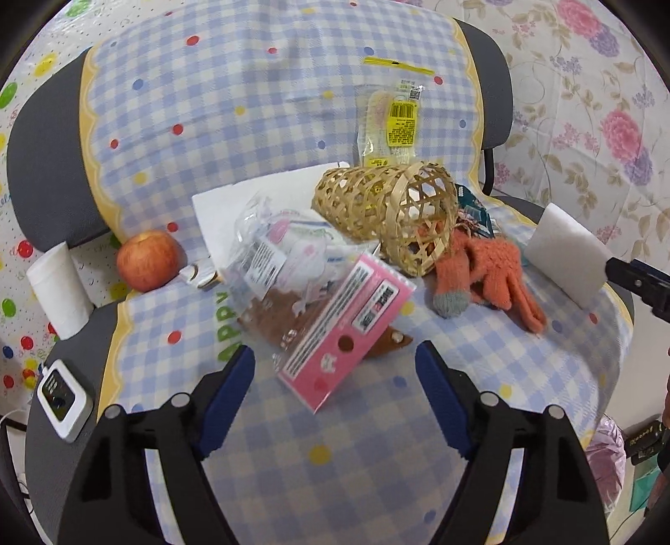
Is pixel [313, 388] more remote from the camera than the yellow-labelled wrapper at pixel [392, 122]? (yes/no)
no

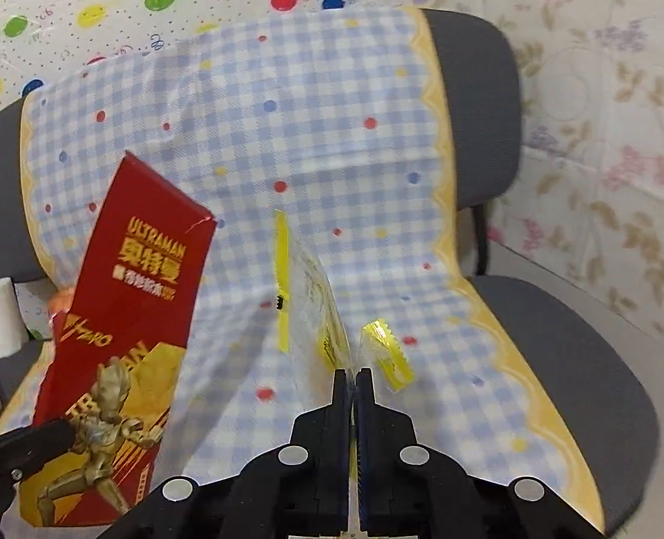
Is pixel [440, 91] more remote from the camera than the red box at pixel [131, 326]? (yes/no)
yes

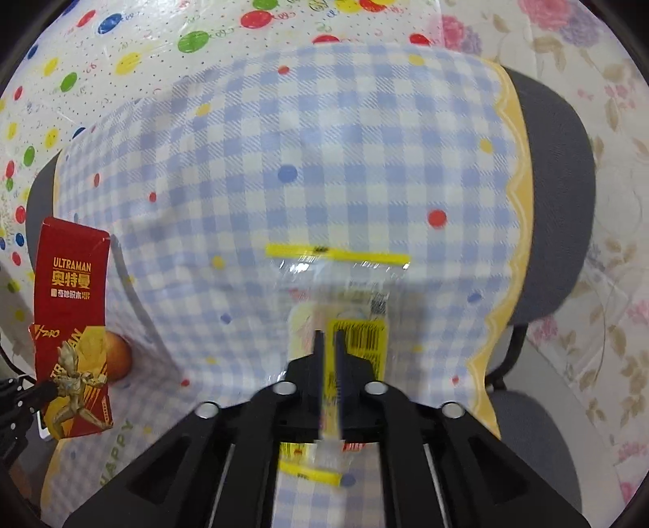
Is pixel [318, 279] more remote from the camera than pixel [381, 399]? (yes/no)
yes

